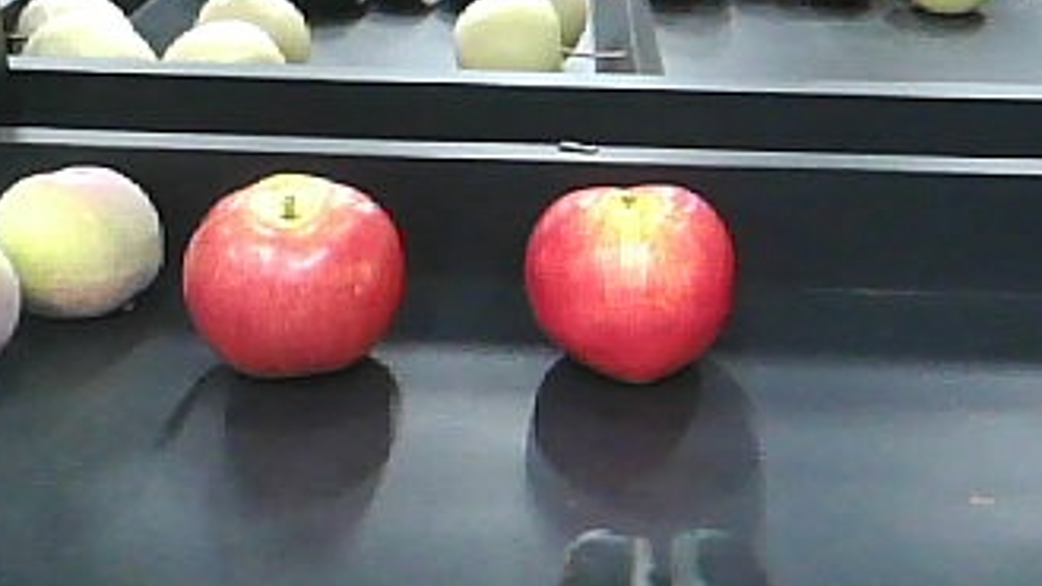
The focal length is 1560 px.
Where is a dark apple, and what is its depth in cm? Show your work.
Location: (296, 261)
Edge pixels: (182, 275), (403, 275)
Apparent size = 403 - 182 = 221 px
Real size ≈ 9.8 cm
Distance from the camera = focal length * real size / apparent size = 1560 * 9.8 / 221 = 69.2 cm
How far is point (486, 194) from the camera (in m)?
0.822
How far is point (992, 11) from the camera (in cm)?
137.8
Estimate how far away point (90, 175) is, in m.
0.786
